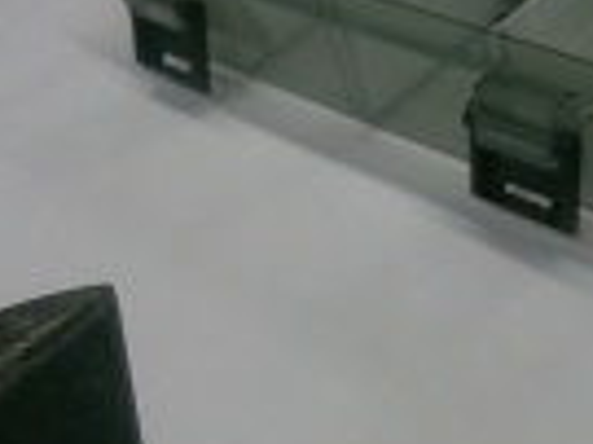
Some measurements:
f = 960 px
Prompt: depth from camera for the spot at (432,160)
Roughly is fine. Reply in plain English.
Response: The camera's distance to the spot at (432,160) comes out to 0.24m.

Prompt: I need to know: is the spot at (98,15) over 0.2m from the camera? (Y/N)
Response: Y.

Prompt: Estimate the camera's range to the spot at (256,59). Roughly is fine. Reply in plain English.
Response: The spot at (256,59) lies at roughly 0.27m from the camera.

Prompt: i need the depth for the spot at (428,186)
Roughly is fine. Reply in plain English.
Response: Relative to the camera, the spot at (428,186) sits at a depth of 0.23m.

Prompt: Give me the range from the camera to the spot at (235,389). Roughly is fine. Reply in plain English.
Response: The z-distance from the camera to the spot at (235,389) is 0.20m.

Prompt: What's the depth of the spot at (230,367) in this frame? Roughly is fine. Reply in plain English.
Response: In camera coordinates, the spot at (230,367) has a depth of 0.21m.

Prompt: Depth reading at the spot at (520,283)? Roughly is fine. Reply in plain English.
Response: Looking through the camera, the spot at (520,283) is about 0.20m away.

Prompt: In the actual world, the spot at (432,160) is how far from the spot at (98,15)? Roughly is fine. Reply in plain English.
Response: The segment joining the spot at (432,160) and the spot at (98,15) has a length of 0.14m.

